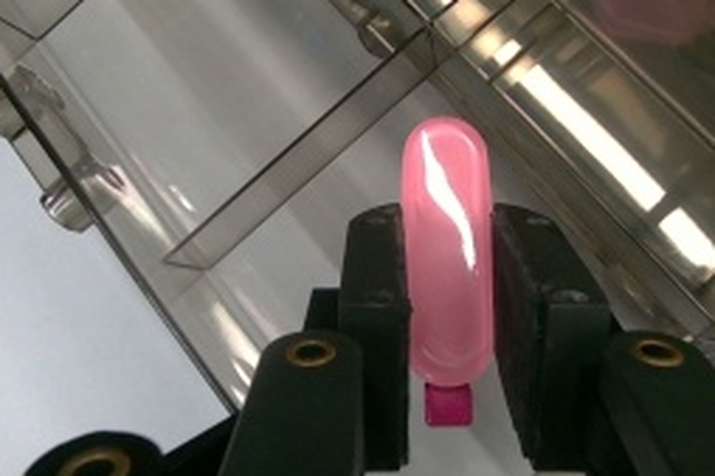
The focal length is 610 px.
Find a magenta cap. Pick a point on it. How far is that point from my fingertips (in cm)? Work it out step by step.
Where the fingertips would meet: pixel (447, 260), depth ≈ 11.2 cm
Magenta cap: pixel (446, 257), depth ≈ 8.8 cm
Ahead = object depth - fingertip depth = 8.8 - 11.2 = -2.4 cm
Right of the fingertips ≈ -0.2 cm
Down from the fingertips ≈ -0.2 cm
Straight-line distance = √(ahead² + right² + down²) = √((-2.4)² + (-0.2)² + (-0.2)²) = 2.4 cm
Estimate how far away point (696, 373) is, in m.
0.07
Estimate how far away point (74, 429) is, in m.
0.15
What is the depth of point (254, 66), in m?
0.17
